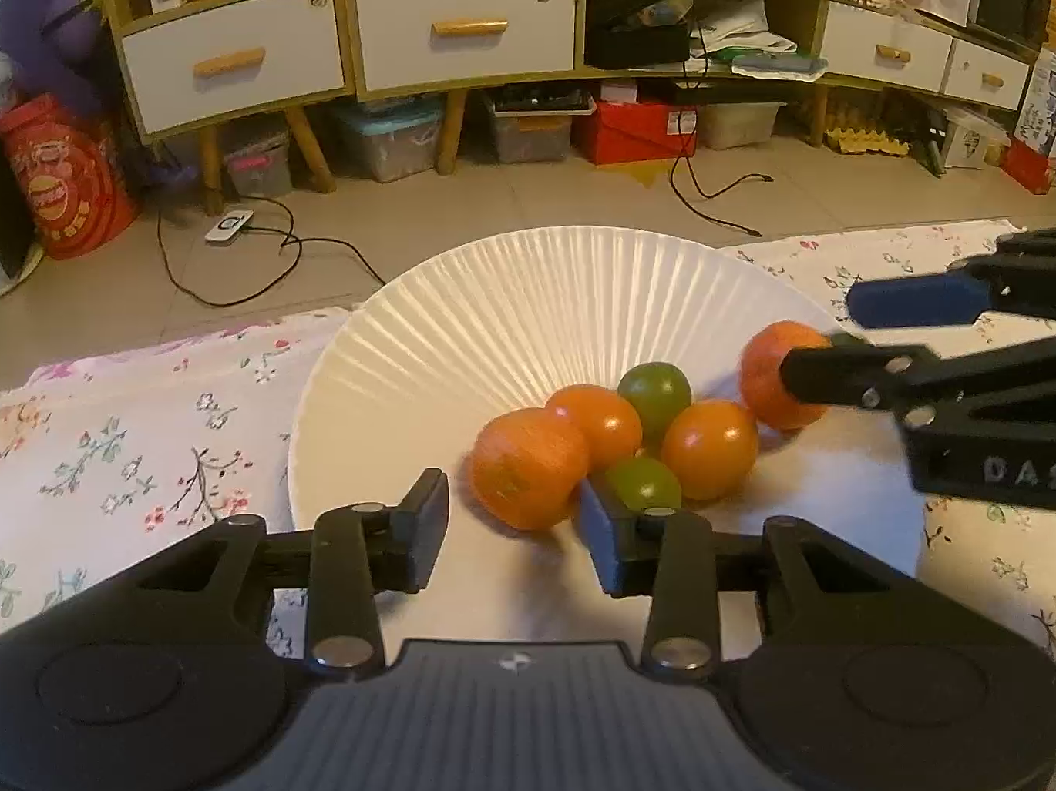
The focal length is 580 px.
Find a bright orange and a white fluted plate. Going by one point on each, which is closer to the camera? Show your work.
Bright orange: at (529, 457), depth ≈ 16.8 cm
White fluted plate: at (482, 331), depth ≈ 23.0 cm
Comparison: 16.8 < 23.0
Answer: bright orange
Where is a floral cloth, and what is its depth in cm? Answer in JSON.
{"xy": [105, 460], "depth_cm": 20.6}
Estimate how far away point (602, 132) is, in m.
1.028
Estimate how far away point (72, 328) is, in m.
0.764
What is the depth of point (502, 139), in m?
1.034
